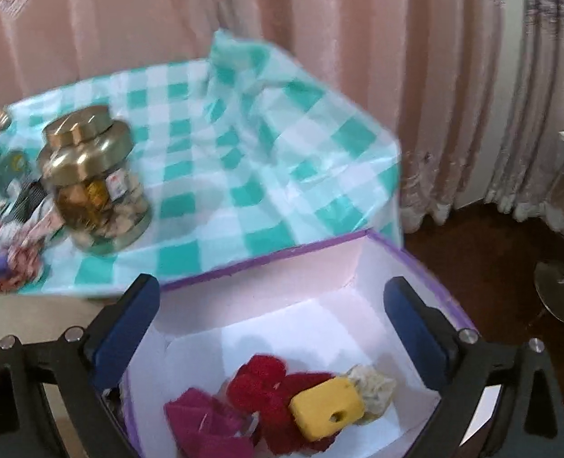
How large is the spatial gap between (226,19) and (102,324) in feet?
2.199

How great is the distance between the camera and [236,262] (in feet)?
0.989

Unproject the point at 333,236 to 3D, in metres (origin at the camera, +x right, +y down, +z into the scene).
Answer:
(0.064, 0.009, 0.344)

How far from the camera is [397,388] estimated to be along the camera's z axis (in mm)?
281

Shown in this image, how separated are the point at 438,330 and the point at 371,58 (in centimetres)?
72.6

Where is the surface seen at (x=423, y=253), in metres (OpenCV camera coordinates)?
(0.633, 0.122, 1.133)

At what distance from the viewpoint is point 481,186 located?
1187 millimetres

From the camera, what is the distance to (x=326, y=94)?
0.376m

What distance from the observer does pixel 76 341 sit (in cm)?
6.2

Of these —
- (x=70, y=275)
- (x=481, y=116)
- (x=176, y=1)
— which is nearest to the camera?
(x=70, y=275)

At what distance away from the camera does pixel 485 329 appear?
83.9 centimetres

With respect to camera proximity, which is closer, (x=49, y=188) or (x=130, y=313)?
(x=130, y=313)

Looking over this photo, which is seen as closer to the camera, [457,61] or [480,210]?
[457,61]

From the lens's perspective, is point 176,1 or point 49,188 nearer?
point 49,188

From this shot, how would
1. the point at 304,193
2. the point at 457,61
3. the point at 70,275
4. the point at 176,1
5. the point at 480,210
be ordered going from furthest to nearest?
the point at 480,210 > the point at 457,61 > the point at 176,1 > the point at 304,193 > the point at 70,275

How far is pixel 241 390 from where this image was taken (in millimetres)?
247

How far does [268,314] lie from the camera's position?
14.64 inches

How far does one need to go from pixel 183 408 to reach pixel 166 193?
0.314m

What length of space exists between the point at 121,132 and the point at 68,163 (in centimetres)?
7.5

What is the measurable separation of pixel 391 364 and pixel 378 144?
1.059 feet

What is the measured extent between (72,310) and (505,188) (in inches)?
68.96

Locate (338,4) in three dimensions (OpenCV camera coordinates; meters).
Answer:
(0.138, -0.507, 0.474)

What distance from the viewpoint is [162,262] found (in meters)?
0.305
